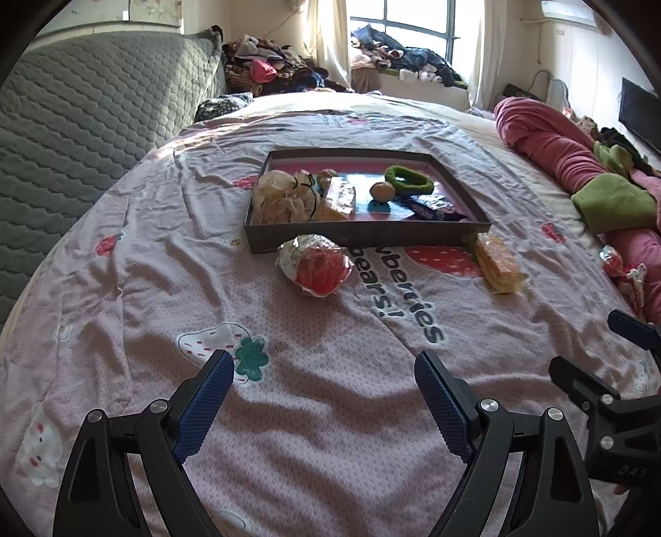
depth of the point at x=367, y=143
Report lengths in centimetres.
approximately 49.2 centimetres

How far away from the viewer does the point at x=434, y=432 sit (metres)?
approximately 0.141 metres

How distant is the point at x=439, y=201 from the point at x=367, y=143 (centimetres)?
approximately 28.1 centimetres

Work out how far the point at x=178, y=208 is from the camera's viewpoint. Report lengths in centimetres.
approximately 34.3 centimetres

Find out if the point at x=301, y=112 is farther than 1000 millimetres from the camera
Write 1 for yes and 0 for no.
0

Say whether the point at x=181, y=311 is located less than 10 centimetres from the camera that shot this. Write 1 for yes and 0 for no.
0

